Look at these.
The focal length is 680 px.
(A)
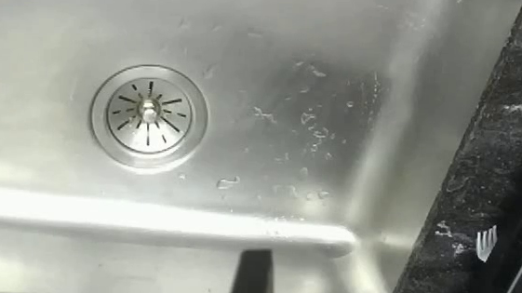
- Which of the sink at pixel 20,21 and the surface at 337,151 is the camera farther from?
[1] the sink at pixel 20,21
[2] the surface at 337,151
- 2
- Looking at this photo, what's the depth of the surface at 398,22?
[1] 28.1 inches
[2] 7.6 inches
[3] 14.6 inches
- 1
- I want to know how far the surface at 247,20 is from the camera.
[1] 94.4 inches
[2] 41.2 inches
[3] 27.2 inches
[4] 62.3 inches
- 3
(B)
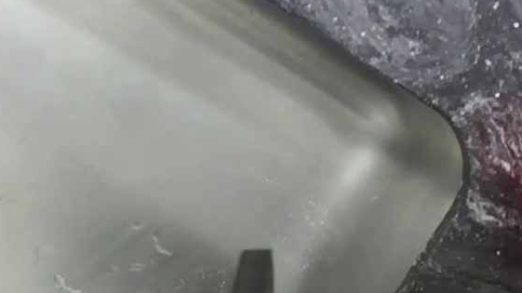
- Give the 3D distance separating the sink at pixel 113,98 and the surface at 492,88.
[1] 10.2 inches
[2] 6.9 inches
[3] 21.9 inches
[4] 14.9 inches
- 1
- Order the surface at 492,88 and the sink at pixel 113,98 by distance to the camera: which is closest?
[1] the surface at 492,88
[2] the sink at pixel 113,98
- 1
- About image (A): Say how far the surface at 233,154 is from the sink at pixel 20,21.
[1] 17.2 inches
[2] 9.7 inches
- 2
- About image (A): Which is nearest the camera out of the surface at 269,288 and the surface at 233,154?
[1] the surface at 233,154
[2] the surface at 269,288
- 2
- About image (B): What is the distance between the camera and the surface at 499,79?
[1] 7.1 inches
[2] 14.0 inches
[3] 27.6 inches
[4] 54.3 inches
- 2
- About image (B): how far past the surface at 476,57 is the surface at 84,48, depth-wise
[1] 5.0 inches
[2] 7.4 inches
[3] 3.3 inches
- 1
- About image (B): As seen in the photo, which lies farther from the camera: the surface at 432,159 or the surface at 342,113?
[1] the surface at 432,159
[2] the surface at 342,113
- 2
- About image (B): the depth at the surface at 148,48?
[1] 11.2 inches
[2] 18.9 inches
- 2
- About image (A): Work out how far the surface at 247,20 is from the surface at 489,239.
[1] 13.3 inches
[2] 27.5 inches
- 1
